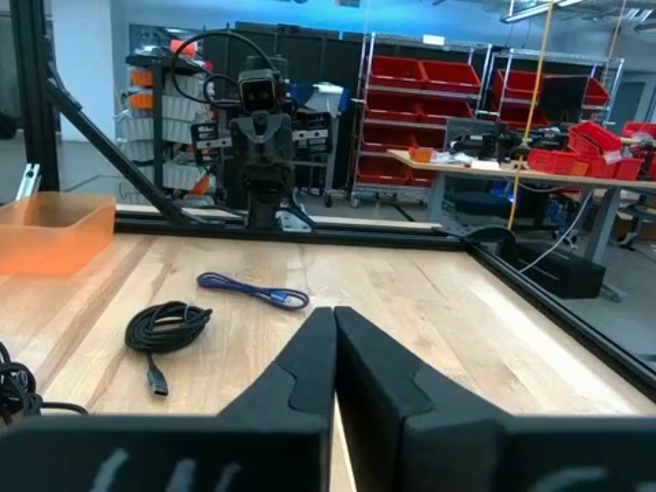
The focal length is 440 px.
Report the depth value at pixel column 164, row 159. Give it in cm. 260.3 centimeters
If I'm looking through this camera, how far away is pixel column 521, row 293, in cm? 63.5 centimeters
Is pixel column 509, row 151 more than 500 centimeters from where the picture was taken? no
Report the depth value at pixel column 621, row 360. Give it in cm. 47.3 centimeters
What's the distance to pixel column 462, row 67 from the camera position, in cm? 429.5 centimeters
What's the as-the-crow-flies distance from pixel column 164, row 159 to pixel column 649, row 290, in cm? 323.0 centimeters
